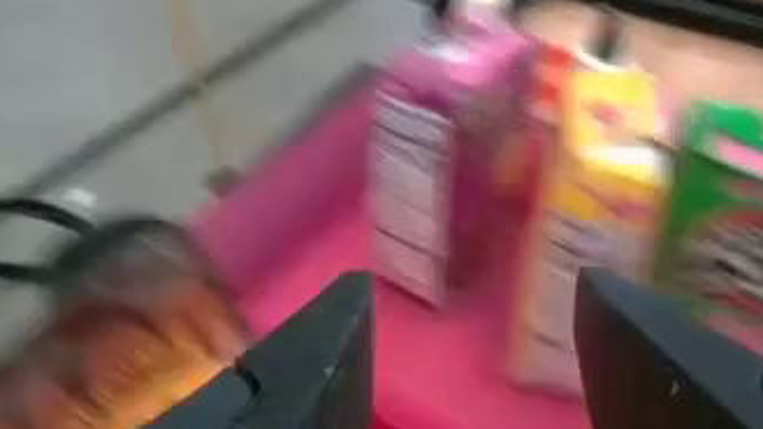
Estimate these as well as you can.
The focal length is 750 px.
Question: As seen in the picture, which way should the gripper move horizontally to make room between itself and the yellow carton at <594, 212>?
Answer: Left.

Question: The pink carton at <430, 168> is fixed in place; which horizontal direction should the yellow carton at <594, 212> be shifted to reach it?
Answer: Left.

